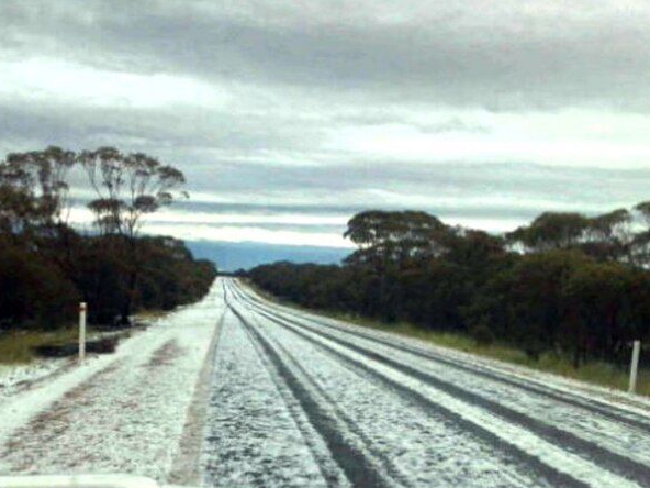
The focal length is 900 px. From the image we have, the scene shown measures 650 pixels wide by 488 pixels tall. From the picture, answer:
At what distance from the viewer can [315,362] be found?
19.4 metres

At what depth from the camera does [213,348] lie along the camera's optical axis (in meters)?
23.3

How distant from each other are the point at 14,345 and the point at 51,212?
2350 centimetres

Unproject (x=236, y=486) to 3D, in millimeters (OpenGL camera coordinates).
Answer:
(-676, -1852, -6877)

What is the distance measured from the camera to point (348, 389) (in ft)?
46.4

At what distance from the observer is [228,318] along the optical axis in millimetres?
47441

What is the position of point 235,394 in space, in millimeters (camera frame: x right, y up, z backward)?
(-1313, -2199, -13199)

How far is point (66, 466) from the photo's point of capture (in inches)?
300

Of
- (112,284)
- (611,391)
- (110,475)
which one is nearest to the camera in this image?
(110,475)

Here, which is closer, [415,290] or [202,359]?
[202,359]

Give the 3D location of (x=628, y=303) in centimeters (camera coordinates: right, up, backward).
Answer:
(1192, -236, -3645)

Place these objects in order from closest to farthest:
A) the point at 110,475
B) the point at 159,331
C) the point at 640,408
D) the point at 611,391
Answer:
the point at 110,475, the point at 640,408, the point at 611,391, the point at 159,331

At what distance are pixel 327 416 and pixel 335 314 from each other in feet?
226

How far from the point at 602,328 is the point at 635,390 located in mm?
19721

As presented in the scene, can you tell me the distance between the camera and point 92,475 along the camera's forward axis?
9.06ft

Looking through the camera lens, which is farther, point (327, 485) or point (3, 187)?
point (3, 187)

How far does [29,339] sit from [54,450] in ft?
72.4

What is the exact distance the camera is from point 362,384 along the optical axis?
15134mm

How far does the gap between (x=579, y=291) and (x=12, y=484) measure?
3646cm

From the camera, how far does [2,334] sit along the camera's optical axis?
34.2m

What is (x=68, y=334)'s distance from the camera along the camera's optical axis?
111ft

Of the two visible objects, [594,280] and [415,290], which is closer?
[594,280]

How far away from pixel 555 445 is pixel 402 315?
60.1m
